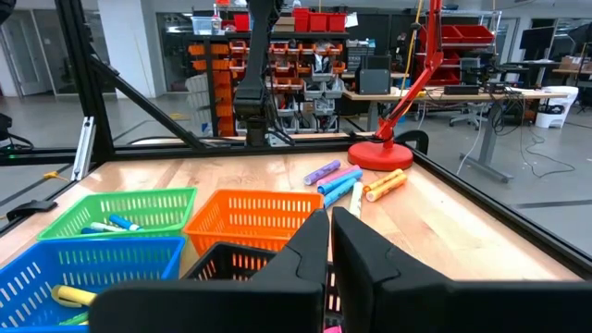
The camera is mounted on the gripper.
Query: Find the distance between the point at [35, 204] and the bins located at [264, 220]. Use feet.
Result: 1.3 ft
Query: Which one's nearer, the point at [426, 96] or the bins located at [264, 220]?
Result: the bins located at [264, 220]
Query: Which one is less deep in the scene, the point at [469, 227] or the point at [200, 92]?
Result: the point at [469, 227]
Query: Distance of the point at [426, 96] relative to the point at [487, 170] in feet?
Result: 2.8 ft
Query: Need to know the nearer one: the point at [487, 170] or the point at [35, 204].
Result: the point at [35, 204]
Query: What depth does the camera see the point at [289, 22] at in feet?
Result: 6.9 ft
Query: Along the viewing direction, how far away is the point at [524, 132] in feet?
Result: 12.2 ft
